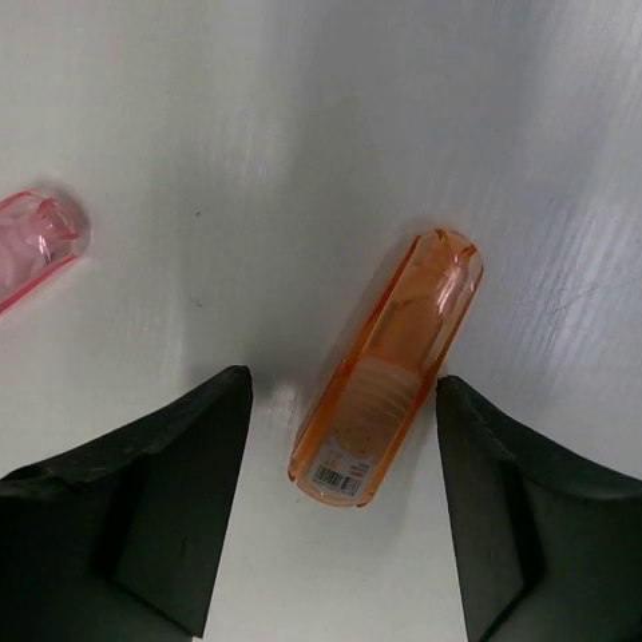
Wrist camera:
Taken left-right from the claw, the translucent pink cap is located 86 mm left.
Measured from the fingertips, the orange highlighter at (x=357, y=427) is 13 mm away.
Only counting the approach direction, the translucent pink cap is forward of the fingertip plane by 16 mm.
